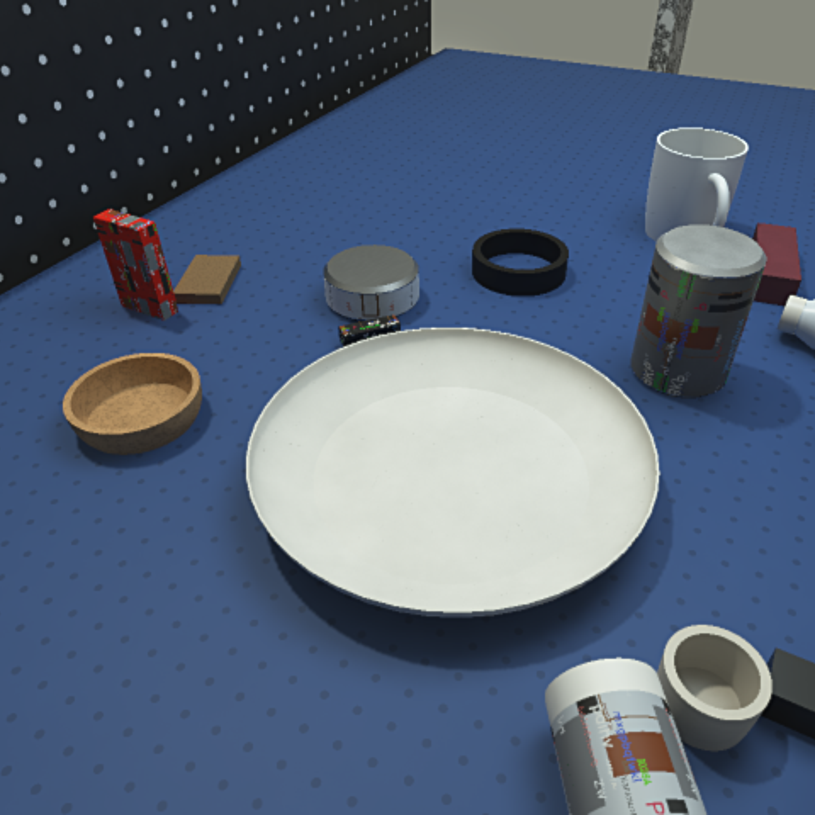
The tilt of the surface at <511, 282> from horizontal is 90°.
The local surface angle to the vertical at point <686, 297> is 0°.
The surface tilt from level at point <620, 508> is 30°.
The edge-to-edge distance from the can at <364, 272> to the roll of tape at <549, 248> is 0.06 m.
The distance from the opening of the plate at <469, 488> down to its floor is 0.03 m.
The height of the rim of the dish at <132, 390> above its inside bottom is 0.02 m.
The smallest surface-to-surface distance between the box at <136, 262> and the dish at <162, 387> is 0.08 m.
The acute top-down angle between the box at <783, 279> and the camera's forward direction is 22°.
